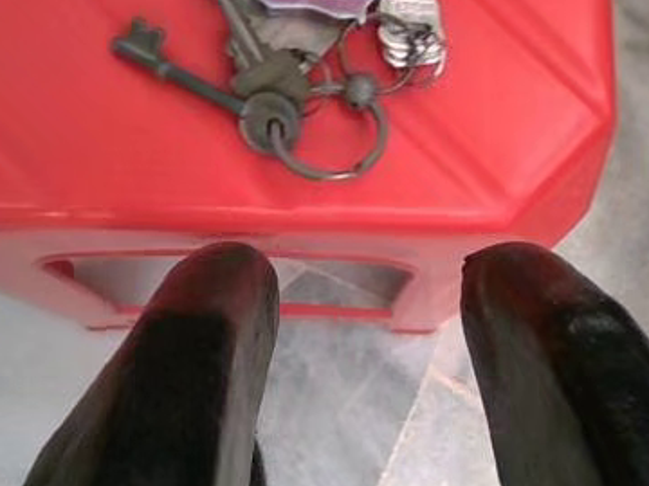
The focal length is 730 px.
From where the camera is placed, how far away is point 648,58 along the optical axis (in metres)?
0.705

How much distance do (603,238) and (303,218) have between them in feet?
1.757

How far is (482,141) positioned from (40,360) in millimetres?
533

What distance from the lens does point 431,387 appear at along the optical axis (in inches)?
26.10

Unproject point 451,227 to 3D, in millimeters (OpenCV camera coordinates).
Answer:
(39, -5, 226)

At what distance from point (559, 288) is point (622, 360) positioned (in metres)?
0.015

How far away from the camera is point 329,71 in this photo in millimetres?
220

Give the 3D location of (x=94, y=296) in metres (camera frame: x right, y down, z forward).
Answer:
(-0.136, 0.031, 0.433)

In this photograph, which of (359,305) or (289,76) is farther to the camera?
(359,305)

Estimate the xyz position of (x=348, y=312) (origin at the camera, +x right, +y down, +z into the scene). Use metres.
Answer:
(0.020, 0.056, 0.602)

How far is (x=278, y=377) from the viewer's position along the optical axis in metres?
0.659

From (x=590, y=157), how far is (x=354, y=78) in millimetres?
81

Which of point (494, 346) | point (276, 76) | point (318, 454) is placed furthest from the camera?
point (318, 454)

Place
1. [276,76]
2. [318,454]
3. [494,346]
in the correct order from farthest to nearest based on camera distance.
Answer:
[318,454], [276,76], [494,346]

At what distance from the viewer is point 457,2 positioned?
231mm

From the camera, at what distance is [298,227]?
0.735 feet

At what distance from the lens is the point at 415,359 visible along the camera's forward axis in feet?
2.182

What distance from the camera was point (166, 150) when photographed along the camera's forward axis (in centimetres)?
22.3

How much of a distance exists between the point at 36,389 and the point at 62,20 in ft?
1.617

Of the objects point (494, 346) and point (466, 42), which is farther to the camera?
point (466, 42)

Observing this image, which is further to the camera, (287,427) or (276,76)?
(287,427)

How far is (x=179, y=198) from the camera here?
222 mm

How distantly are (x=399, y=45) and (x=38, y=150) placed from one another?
115 millimetres
